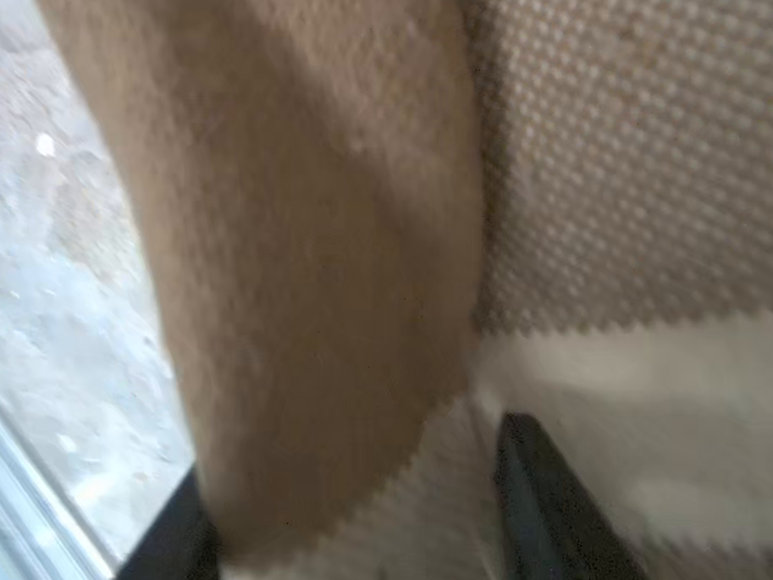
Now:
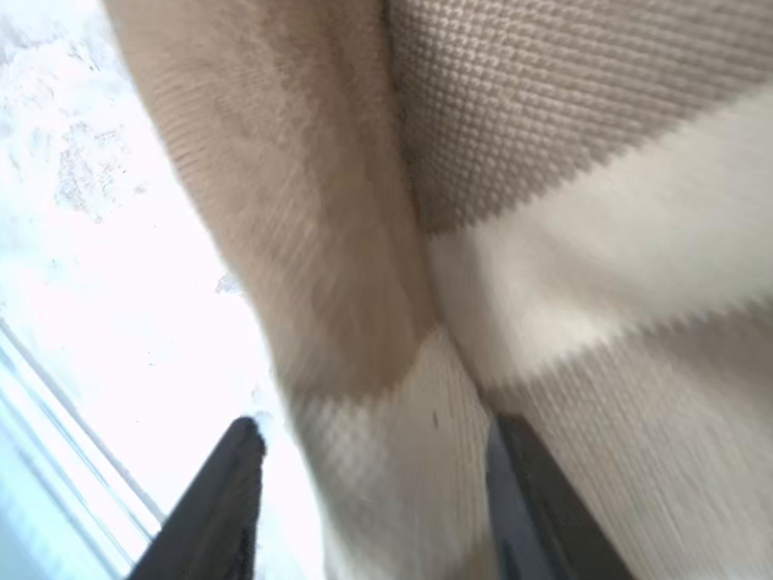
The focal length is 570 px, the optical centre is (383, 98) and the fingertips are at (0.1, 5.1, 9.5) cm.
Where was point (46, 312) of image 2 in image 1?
[34, 375]
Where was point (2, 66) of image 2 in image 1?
out of view
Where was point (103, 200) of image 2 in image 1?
[111, 252]
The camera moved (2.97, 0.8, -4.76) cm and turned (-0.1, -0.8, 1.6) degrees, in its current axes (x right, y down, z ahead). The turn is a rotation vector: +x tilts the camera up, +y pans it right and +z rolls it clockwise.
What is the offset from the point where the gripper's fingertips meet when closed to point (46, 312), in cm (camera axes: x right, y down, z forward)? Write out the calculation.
Match in image 1: (34, 375)
Lens distortion: small
With the camera's turn undone = (34, 375) rotated by (0.1, 0.8, -1.6) degrees = (53, 381)
Parallax in y = 381 - 312 = 69 px
Pixels from centre = 381 - 98 = 283 px
Depth = (focal length * move down - pixels from centre * move ahead) / parallax = (570 * 0.8 - 283 * (-4.76)) / 69 = (456 - (-1347.08)) / 69 = 1803.08 / 69 = 26.1 cm
Right of the camera: about -15.4 cm
Down from the camera: about 9.1 cm
Offset = (right, down, depth) - fingertips = (-15.4, 9.1, 26.1) - (0.1, 5.1, 9.5) = (-15.5, 4.0, 16.6) cm
Between the fingers? no
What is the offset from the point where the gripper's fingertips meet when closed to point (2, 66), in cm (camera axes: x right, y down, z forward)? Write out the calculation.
Match in image 1: out of view, so can't triangulate
Estimated depth: about 23.5 cm
Right of the camera = (x - centre x) * depth / focal length = (2 - 383) * 23.5 / 570 = -15.7 cm
Down from the camera = (y - centre y) * depth / focal length = (66 - 98) * 23.5 / 570 = -1.3 cm
Offset = (right, down, depth) - fingertips = (-15.7, -1.3, 23.5) - (0.1, 5.1, 9.5) = (-15.8, -6.4, 14.0) cm
Between the fingers? no
